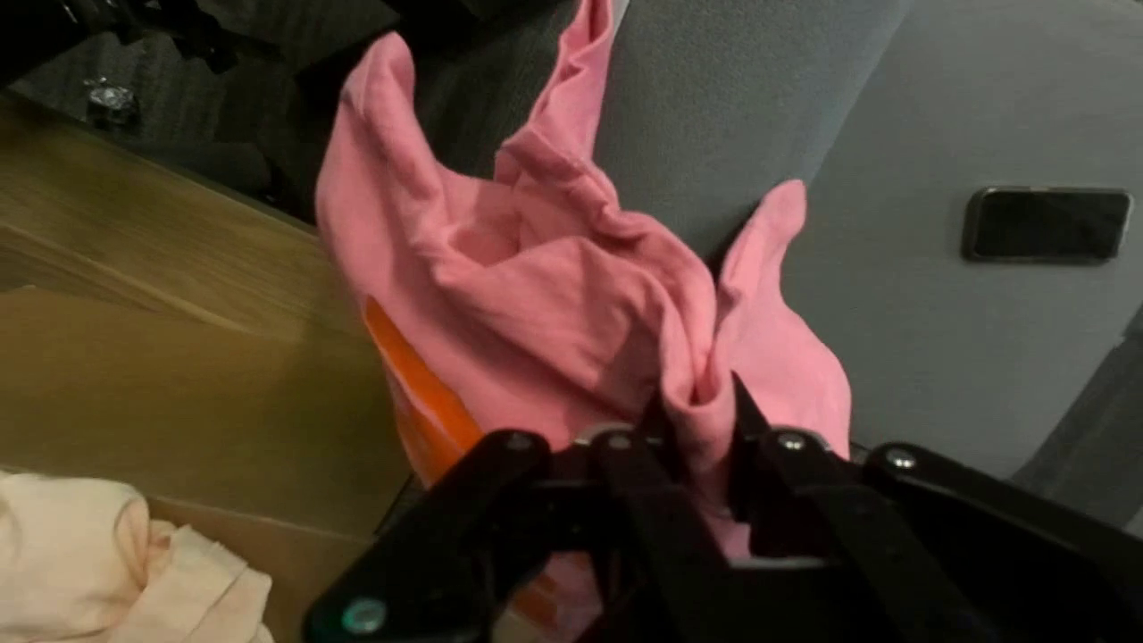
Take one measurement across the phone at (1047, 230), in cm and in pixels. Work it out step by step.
Actual span ≈ 7.7 cm
Edges: (1047, 262), (1048, 188)
Apparent span = √((1048 − 1047)² + (262 − 188)²) = 74 px
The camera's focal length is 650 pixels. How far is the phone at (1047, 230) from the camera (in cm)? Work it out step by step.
Distance from the camera = focal length × actual span ÷ apparent span = 650 × 7.7 ÷ 74 = 67.6 cm
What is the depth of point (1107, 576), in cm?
9.2
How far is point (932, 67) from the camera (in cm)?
66.3
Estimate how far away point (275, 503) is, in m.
0.37
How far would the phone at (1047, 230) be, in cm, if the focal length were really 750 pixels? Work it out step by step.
Distance from the camera = focal length × actual span ÷ apparent span = 750 × 7.7 ÷ 74 = 78.0 cm
